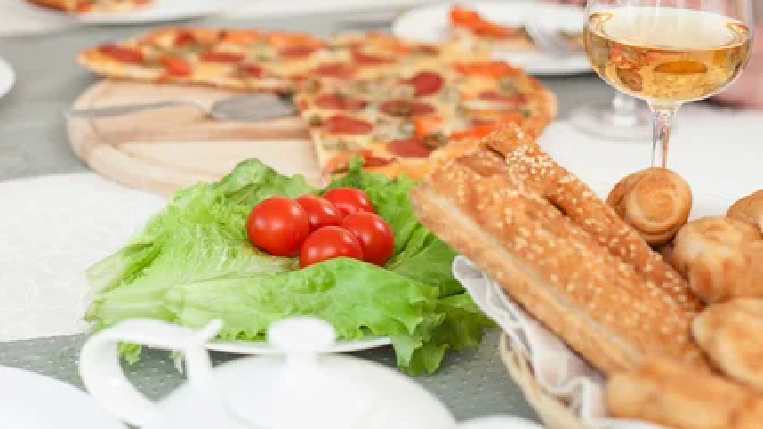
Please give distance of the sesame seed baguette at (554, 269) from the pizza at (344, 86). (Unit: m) About 0.451 m, straight-line.
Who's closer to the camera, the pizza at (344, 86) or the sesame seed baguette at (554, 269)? The sesame seed baguette is nearer.
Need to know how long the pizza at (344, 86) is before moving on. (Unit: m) Looks like 0.337 m.
